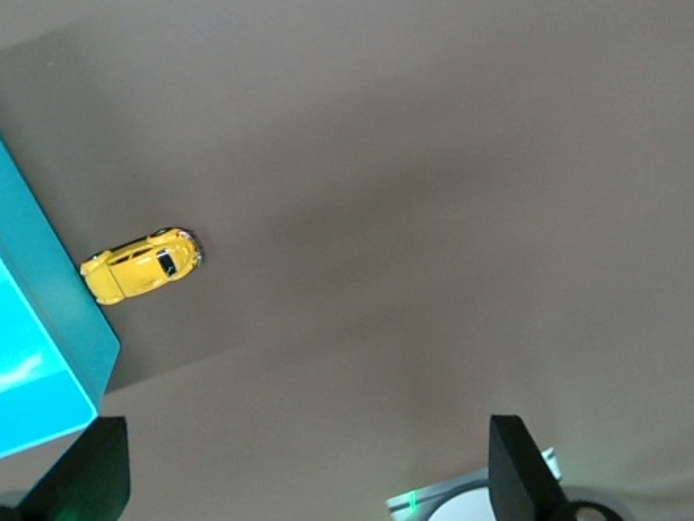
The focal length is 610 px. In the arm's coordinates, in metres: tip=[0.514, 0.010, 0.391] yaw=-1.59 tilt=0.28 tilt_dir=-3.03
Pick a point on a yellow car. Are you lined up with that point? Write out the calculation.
Yellow car: at (134, 267)
Where the gripper would land: (318, 104)
Error right in the picture ≈ -0.170 m
Error up in the picture ≈ -0.136 m
Picture right, in the arm's axes = (cos(yaw), sin(yaw)) = (cos(-1.59), sin(-1.59)) = (-0.019, -1.000)
Picture up, in the arm's axes = (-sin(yaw), cos(yaw)) = (1.000, -0.019)
Move = error right × picture right + error up × picture up = -0.170 × (-0.019, -1.000) + (-0.136) × (1.000, -0.019) = (-0.133, 0.173) m
Target = tip + move = (0.514, 0.010) + (-0.133, 0.173) = (0.381, 0.183) m
Distance to move = √((-0.133)² + 0.173²) = 0.218 m
Lined up (within 0.02 m)? 0.218 ≥ 0.02, so no
